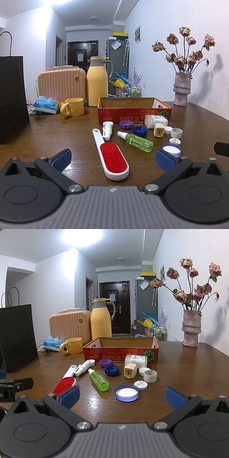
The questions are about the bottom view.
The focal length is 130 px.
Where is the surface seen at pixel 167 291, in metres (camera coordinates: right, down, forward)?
(0.935, -0.965, 2.110)

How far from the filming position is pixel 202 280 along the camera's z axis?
2.737ft

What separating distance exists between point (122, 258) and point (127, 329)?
2.717m

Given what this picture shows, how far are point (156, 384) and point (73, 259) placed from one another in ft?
11.309

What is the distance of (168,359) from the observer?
579 mm

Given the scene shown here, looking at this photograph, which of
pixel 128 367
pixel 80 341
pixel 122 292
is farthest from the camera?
pixel 122 292

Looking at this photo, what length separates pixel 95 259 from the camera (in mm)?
3628

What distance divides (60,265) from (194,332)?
3433mm

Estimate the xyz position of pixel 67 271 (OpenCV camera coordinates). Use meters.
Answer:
(-1.186, -1.824, 2.791)

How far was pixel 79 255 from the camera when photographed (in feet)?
9.701

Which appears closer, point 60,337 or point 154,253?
point 60,337

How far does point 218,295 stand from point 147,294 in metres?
2.784

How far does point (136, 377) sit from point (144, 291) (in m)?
3.149

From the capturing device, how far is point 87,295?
13.300 feet

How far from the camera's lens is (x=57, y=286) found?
9.559 feet

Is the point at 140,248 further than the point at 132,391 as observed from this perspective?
Yes

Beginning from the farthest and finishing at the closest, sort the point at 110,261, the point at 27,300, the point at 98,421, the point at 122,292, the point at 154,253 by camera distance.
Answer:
the point at 122,292, the point at 110,261, the point at 27,300, the point at 154,253, the point at 98,421

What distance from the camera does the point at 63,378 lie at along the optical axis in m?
0.389

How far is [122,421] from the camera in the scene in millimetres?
248

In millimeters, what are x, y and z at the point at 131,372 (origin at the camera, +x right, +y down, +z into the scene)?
(57, 95, 422)

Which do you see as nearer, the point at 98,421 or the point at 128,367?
the point at 98,421

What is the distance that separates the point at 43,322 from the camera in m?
3.198

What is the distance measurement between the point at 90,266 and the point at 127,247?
1556 millimetres
